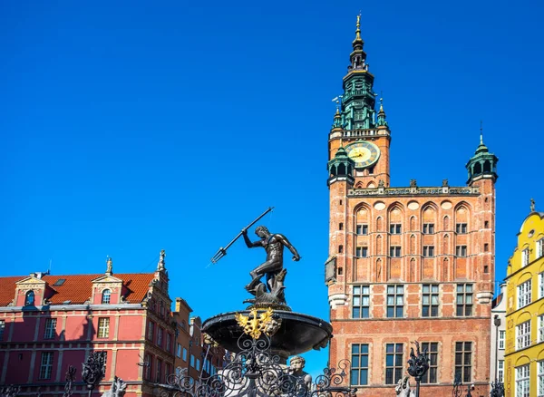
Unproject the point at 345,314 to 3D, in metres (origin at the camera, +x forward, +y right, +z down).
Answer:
(48.25, 4.76, 7.45)

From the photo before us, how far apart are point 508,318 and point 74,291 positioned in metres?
26.6

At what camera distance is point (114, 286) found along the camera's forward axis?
4688 cm

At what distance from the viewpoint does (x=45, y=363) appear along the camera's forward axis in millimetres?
45250

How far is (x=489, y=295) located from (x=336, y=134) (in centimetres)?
1918

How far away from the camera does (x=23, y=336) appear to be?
46031mm

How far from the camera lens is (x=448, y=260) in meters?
48.3

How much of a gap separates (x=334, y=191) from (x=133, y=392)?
1838 cm

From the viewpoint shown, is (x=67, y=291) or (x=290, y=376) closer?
(x=290, y=376)

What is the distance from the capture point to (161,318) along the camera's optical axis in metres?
49.5

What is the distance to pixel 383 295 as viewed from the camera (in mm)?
48156

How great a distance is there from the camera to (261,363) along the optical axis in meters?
11.2

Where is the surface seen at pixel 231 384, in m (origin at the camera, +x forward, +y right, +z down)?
(13.02, -0.70, 3.24)

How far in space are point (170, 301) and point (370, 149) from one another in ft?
68.2

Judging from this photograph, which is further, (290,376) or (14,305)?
(14,305)

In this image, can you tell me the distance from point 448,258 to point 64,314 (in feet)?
80.3

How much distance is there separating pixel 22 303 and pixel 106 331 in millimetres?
5825

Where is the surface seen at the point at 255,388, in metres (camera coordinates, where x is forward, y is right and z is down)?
(10.30, -0.23, 2.61)

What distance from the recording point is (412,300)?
157 feet

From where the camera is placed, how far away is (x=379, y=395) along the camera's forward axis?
46.2m
